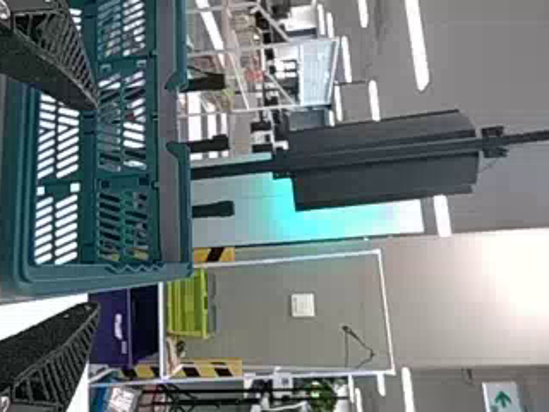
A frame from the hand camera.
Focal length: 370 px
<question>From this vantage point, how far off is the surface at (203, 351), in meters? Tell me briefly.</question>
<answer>Depth: 2.10 m.</answer>
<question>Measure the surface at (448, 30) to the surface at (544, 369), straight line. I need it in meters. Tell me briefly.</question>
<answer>Somewhere around 2.82 m.</answer>
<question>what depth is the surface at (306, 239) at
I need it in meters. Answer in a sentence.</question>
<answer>I'd estimate 2.15 m.</answer>
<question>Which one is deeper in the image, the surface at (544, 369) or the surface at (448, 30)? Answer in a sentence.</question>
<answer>The farther one is the surface at (448, 30).</answer>
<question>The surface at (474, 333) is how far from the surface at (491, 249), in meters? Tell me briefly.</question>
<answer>0.44 m</answer>
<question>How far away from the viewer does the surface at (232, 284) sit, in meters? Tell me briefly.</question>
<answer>Depth: 2.13 m.</answer>
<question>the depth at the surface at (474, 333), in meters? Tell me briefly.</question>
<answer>About 1.97 m.</answer>
